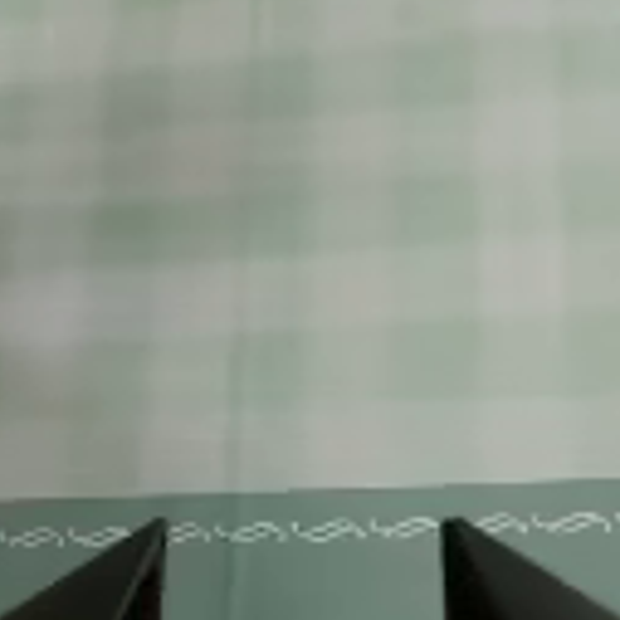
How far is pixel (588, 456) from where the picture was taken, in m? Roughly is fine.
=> 0.49
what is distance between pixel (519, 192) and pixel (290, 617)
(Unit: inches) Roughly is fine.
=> 9
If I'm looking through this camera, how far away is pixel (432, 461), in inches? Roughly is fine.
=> 20
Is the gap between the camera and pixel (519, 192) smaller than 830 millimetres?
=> Yes.
